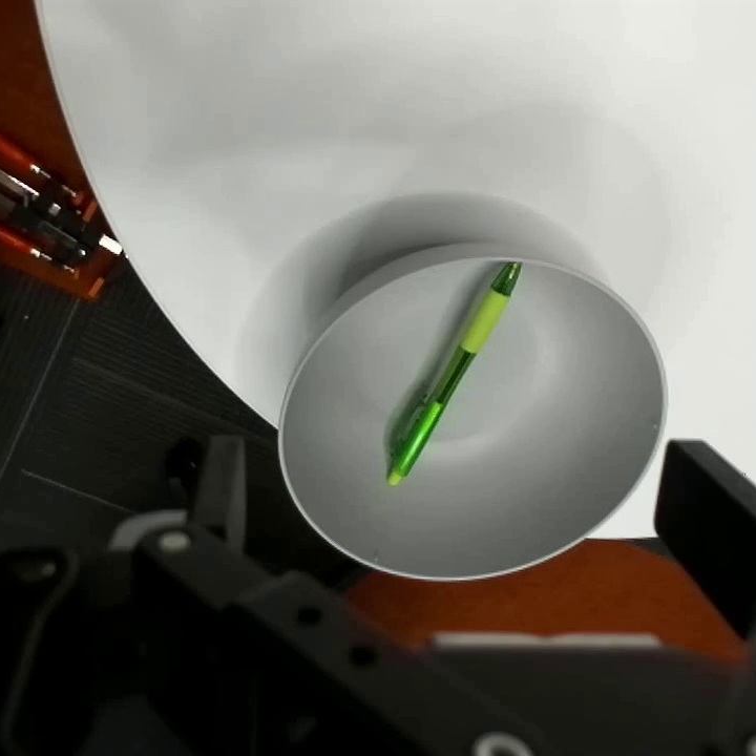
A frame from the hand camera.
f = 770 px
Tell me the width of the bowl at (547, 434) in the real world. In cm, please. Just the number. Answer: 15.5
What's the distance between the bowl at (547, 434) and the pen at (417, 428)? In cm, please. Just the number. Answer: 6.6
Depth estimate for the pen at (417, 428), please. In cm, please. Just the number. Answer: 37.4
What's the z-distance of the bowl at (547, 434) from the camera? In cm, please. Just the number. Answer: 38.0
